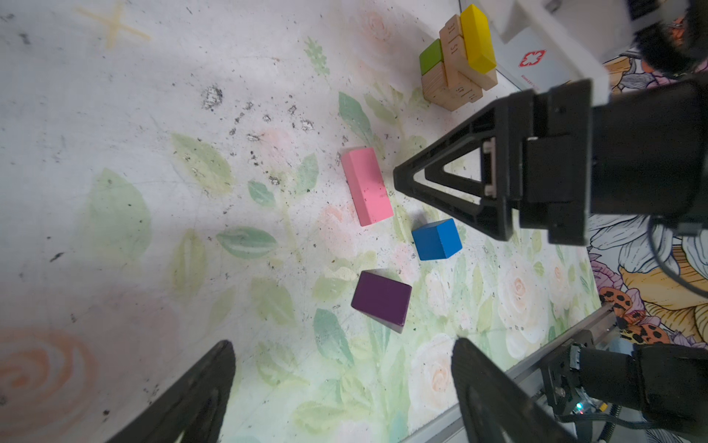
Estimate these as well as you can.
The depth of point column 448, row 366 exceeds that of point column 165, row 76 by 9 centimeters.
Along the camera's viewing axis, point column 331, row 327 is 18 centimeters out.
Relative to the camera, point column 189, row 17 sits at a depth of 17 centimeters.
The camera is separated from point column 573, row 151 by 10 centimeters.
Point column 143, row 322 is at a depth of 13 centimeters.
